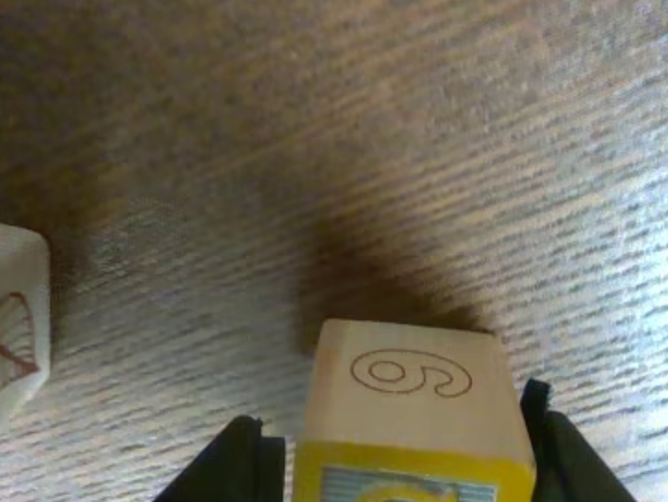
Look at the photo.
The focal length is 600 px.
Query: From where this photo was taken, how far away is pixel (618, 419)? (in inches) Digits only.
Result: 4.3
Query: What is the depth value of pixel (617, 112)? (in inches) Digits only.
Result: 3.5
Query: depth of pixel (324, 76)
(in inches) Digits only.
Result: 3.6
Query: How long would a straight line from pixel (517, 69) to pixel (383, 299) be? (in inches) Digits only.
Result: 1.7
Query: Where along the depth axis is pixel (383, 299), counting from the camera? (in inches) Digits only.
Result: 4.1
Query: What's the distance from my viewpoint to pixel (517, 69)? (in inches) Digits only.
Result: 3.4
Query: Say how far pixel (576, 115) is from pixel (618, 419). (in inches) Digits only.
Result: 2.3
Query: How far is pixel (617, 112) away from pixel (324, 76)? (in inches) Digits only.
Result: 1.8
